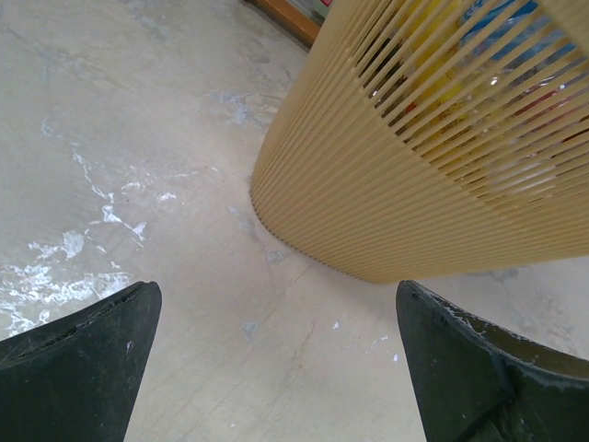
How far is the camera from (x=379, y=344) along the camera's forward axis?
1.252 ft

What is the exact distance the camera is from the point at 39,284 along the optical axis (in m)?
0.284

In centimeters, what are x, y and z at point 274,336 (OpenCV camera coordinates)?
(-1.7, 10.0, 34.2)

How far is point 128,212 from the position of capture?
325 mm

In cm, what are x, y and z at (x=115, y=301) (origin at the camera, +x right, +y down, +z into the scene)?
(-5.3, 2.4, 11.7)

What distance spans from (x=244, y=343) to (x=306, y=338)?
0.058m

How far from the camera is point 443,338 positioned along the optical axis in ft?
0.335

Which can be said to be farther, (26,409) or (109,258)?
(109,258)

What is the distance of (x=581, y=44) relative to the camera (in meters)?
0.117

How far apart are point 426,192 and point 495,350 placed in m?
0.143

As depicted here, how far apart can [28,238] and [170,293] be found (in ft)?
0.361

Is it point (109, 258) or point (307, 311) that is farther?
point (307, 311)

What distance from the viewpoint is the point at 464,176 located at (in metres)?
0.194

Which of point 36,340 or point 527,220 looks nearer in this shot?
point 36,340

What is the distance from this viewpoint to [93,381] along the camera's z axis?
10.0cm

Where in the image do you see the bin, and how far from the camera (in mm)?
(453,138), 178 mm

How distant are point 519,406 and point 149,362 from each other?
28.4 cm

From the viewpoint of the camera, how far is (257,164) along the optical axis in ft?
1.210
